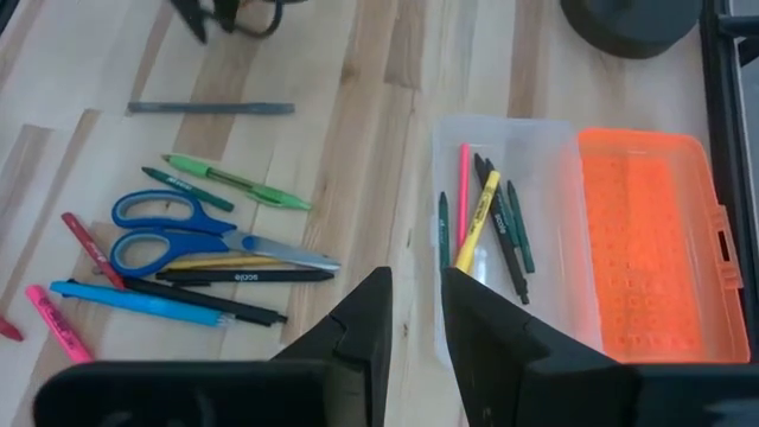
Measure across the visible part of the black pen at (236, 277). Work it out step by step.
Actual span ≈ 14.2 cm
Endpoints: (157, 277), (332, 277)
Span in pixels = 332 − 157 = 175 px
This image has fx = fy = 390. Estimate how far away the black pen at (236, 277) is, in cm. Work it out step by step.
Depth = focal length × actual span ÷ span in pixels = 390 × 14.2 ÷ 175 = 31.6 cm
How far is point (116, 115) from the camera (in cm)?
35.2
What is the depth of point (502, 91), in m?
0.402
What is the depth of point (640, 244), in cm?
36.6
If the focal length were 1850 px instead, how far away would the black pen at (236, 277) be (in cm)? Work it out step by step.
Depth = focal length × actual span ÷ span in pixels = 1850 × 14.2 ÷ 175 = 150.1 cm
